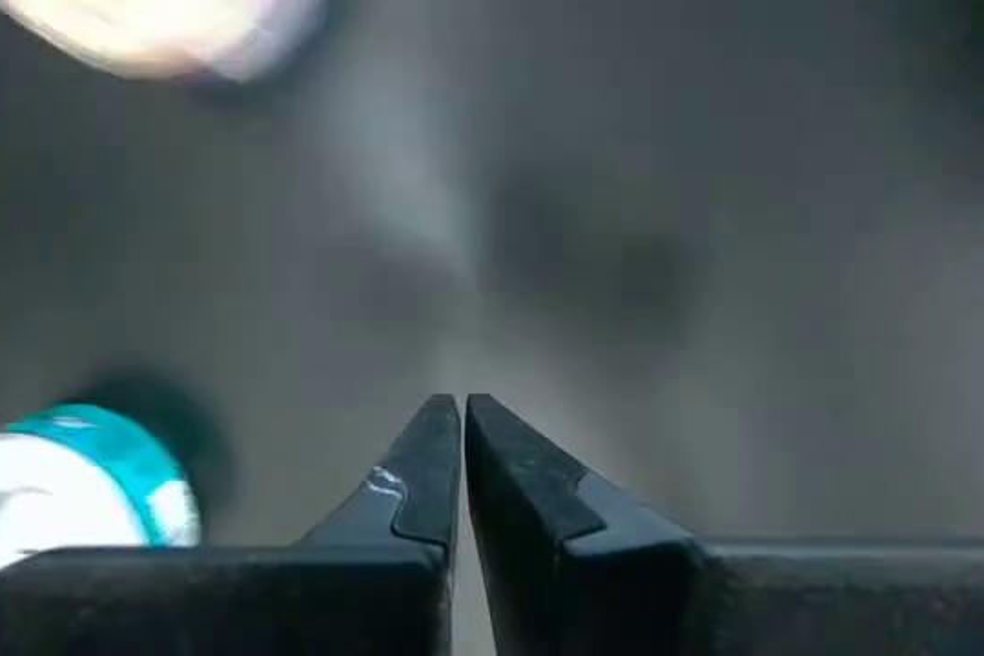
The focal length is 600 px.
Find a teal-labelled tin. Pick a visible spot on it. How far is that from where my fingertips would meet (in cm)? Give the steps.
Where the fingertips would meet: at (475, 429), depth ≈ 10.9 cm
Teal-labelled tin: at (82, 427), depth ≈ 20.8 cm
Ahead = object depth − fingertip depth = 20.8 − 10.9 = 9.9 cm
Right of the fingertips ≈ -12.8 cm
Down from the fingertips ≈ 1.6 cm
Distance = √(ahead² + right² + down²) = √(9.9² + (-12.8)² + 1.6²) = 16.3 cm
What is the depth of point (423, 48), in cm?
18.8
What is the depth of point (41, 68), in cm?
21.2
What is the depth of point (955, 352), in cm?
18.1
